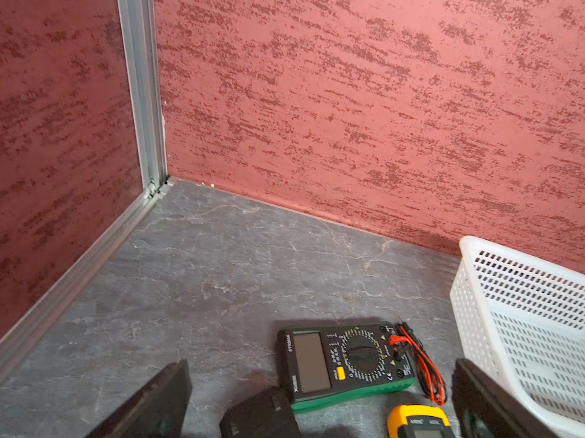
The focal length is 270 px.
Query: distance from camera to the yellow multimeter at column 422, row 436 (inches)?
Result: 11.3
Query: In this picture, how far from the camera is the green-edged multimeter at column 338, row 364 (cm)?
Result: 32.5
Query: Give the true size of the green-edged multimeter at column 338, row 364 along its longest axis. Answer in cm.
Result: 15.0
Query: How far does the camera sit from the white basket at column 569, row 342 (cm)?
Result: 49.4
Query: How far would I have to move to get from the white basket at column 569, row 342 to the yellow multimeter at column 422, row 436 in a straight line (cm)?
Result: 40.5
